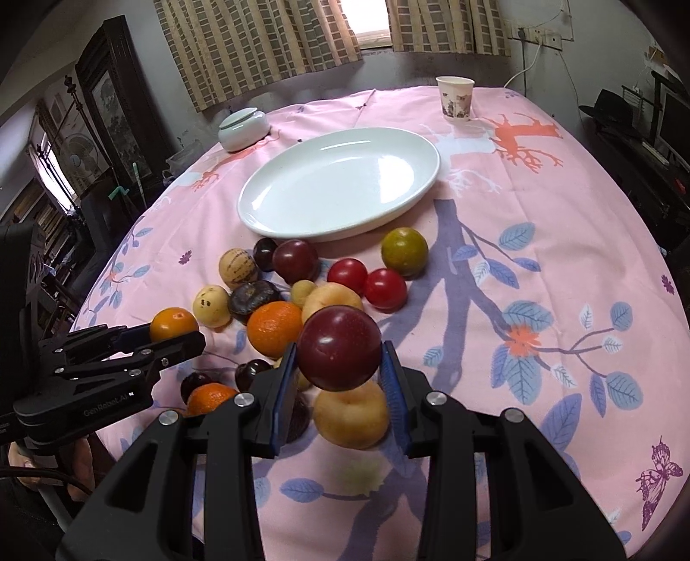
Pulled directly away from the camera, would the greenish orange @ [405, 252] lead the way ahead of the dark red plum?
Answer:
Yes
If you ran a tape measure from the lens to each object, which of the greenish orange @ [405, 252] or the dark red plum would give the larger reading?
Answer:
The greenish orange
